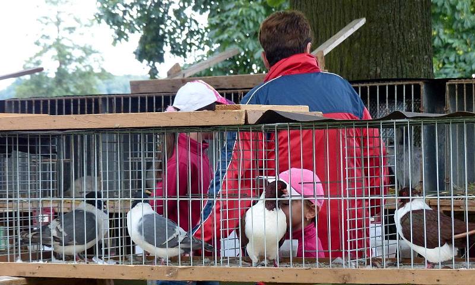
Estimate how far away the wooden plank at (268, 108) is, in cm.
603.1
